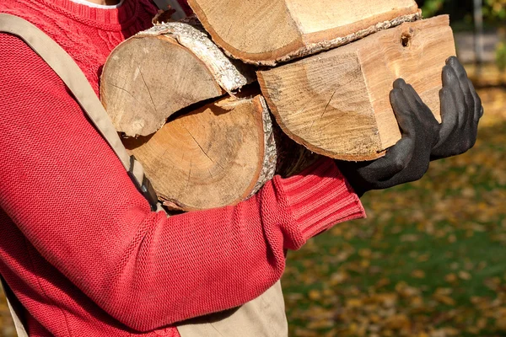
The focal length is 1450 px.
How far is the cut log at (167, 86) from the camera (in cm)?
170.9
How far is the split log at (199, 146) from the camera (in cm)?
174.8
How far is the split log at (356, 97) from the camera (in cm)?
165.8
